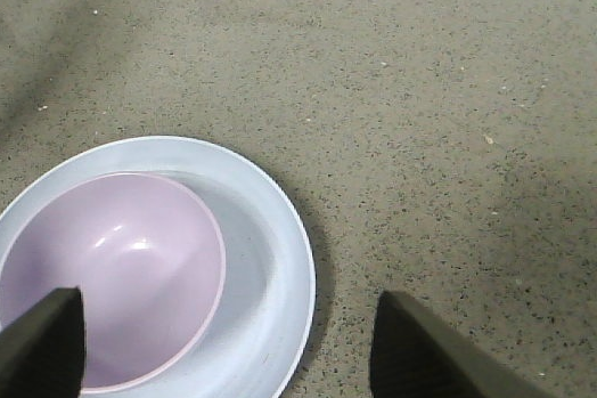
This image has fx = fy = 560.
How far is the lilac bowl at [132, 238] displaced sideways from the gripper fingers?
left 6.5 cm

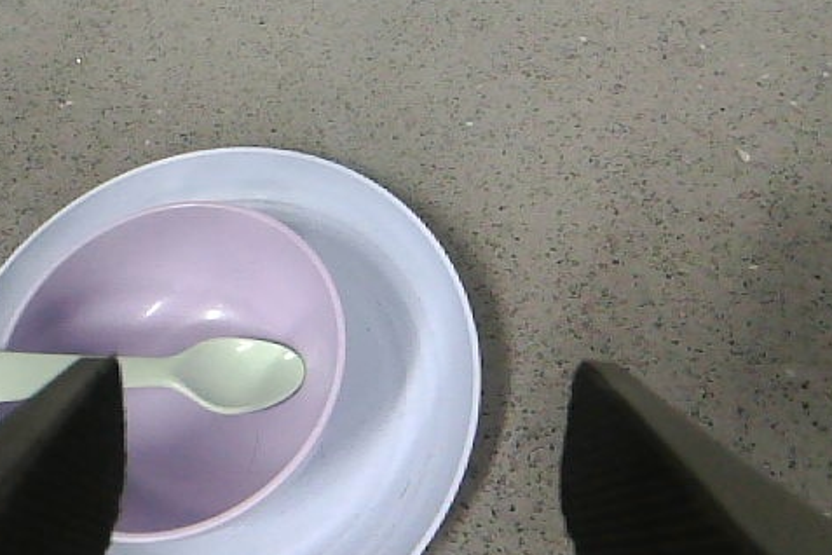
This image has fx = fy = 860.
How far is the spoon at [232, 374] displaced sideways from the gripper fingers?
left 4.7 cm

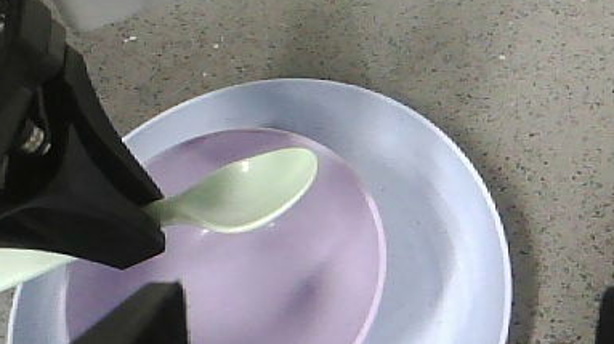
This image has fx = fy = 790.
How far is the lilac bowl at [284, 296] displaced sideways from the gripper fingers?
left 4.9 cm

